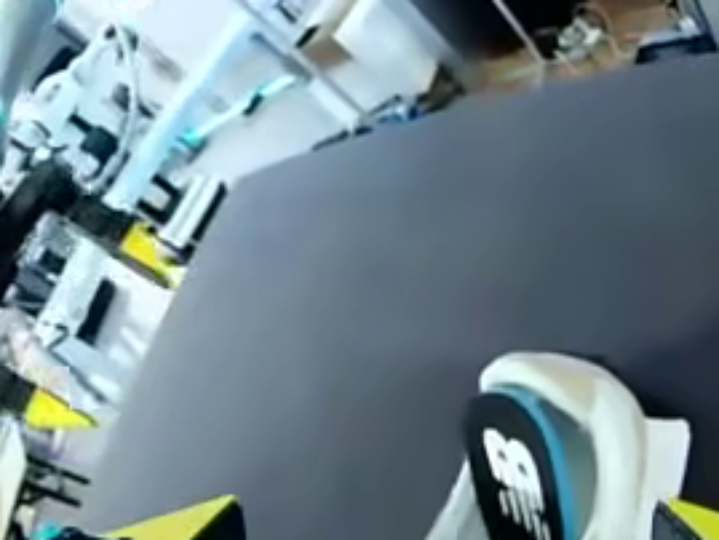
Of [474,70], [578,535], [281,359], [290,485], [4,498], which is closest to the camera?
[578,535]

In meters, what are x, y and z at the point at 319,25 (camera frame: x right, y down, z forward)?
(-0.185, -0.971, 2.110)

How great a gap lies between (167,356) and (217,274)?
15.9 cm

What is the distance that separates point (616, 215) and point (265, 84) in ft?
13.623

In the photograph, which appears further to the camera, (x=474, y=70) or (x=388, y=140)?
(x=474, y=70)

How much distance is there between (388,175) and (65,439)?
7.370ft

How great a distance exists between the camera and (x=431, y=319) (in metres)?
0.475

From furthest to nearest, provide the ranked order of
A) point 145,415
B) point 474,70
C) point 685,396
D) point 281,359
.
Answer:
point 474,70
point 145,415
point 281,359
point 685,396

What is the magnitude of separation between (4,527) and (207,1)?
3.403m

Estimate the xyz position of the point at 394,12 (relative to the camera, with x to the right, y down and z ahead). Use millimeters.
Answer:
(103, -968, 1968)

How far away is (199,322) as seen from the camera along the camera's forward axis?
85.2 cm

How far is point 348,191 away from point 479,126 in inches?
7.88

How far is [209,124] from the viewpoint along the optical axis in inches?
188.17

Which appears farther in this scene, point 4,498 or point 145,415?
point 4,498

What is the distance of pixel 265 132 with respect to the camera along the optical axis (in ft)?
12.778

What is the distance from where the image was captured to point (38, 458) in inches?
75.74

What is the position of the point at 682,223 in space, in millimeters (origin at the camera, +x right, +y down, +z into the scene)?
(218, -34, 340)

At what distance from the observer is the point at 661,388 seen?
0.293 meters

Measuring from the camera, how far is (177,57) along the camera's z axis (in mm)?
4184

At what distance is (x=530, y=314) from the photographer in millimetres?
398

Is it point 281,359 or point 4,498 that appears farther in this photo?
point 4,498

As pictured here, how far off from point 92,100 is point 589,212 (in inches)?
120.55

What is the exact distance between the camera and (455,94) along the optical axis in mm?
2212
